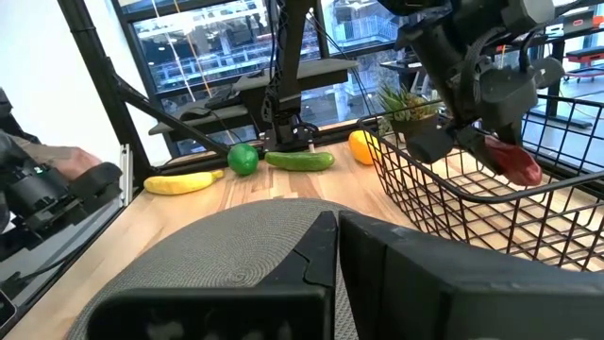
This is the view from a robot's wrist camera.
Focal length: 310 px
Per the end effector's camera, does it need to go up or down to point at the basket located at column 502, row 225?
down
Which way must you shift to be aligned with the basket located at column 502, row 225: left or right?
right
how far ahead of the gripper tips is the basket located at column 502, row 225 along its axis
21.7 cm
